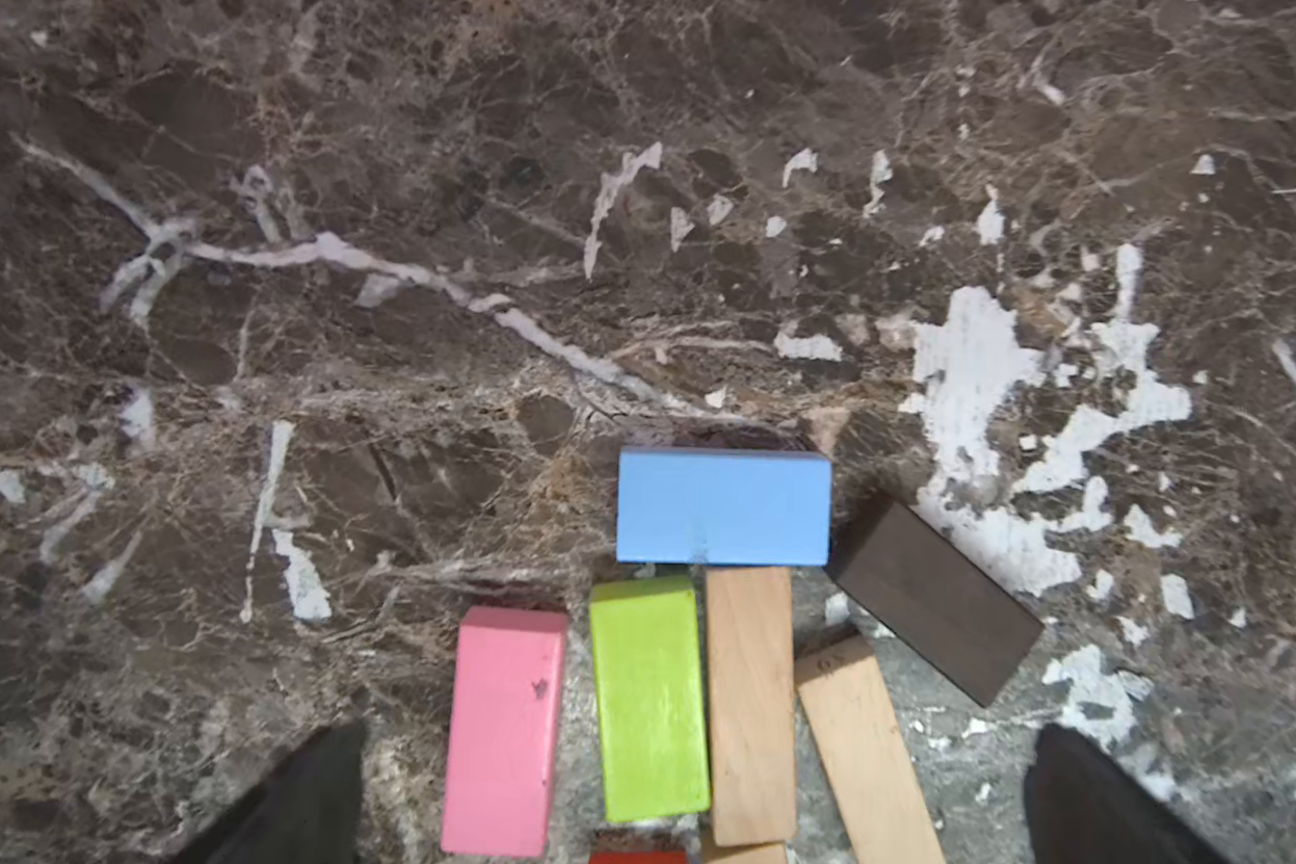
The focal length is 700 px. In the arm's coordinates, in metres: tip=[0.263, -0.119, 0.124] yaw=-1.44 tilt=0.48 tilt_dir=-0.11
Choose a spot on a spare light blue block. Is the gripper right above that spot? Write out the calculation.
Spare light blue block: at (722, 506)
Where the gripper would land: (655, 561)
Offset right in the picture ≈ 0.019 m
Offset up in the picture ≈ 0.014 m
Picture right, in the arm's axes = (cos(yaw), sin(yaw)) = (cos(-1.44), sin(-1.44)) = (0.130, -0.991)
Picture up, in the arm's axes = (-sin(yaw), cos(yaw)) = (0.991, 0.130)
Move = offset right × picture right + offset up × picture up = 0.019 × (0.130, -0.991) + 0.014 × (0.991, 0.130) = (0.016, -0.017) m
Target = tip + move = (0.263, -0.119) + (0.016, -0.017) = (0.279, -0.136) m
Distance to move = √(0.016² + (-0.017)²) = 0.023 m
Lined up (within 0.02 m)? 0.023 ≥ 0.02, so no
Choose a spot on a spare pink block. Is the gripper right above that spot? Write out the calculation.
Spare pink block: at (504, 733)
Where the gripper would land: (655, 561)
Offset right in the picture ≈ -0.042 m
Offset up in the picture ≈ -0.044 m
Picture right, in the arm's axes = (cos(yaw), sin(yaw)) = (cos(-1.44), sin(-1.44)) = (0.130, -0.991)
Picture up, in the arm's axes = (-sin(yaw), cos(yaw)) = (0.991, 0.130)
Move = offset right × picture right + offset up × picture up = -0.042 × (0.130, -0.991) + (-0.044) × (0.991, 0.130) = (-0.049, 0.036) m
Target = tip + move = (0.263, -0.119) + (-0.049, 0.036) = (0.214, -0.083) m
Distance to move = √((-0.049)² + 0.036²) = 0.061 m
Lined up (within 0.02 m)? 0.061 ≥ 0.02, so no
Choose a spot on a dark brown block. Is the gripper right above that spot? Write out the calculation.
Dark brown block: at (930, 603)
Where the gripper would land: (655, 561)
Offset right in the picture ≈ 0.079 m
Offset up in the picture ≈ -0.013 m
Picture right, in the arm's axes = (cos(yaw), sin(yaw)) = (cos(-1.44), sin(-1.44)) = (0.130, -0.991)
Picture up, in the arm's axes = (-sin(yaw), cos(yaw)) = (0.991, 0.130)
Move = offset right × picture right + offset up × picture up = 0.079 × (0.130, -0.991) + (-0.013) × (0.991, 0.130) = (-0.003, -0.080) m
Target = tip + move = (0.263, -0.119) + (-0.003, -0.080) = (0.260, -0.199) m
Distance to move = √((-0.003)² + (-0.080)²) = 0.080 m
Lined up (within 0.02 m)? 0.080 ≥ 0.02, so no
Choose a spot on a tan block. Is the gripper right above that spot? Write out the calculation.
Tan block: at (751, 707)
Where the gripper would land: (655, 561)
Offset right in the picture ≈ 0.027 m
Offset up in the picture ≈ -0.040 m
Picture right, in the arm's axes = (cos(yaw), sin(yaw)) = (cos(-1.44), sin(-1.44)) = (0.130, -0.991)
Picture up, in the arm's axes = (-sin(yaw), cos(yaw)) = (0.991, 0.130)
Move = offset right × picture right + offset up × picture up = 0.027 × (0.130, -0.991) + (-0.040) × (0.991, 0.130) = (-0.036, -0.032) m
Target = tip + move = (0.263, -0.119) + (-0.036, -0.032) = (0.227, -0.151) m
Distance to move = √((-0.036)² + (-0.032)²) = 0.048 m
Lined up (within 0.02 m)? 0.048 ≥ 0.02, so no
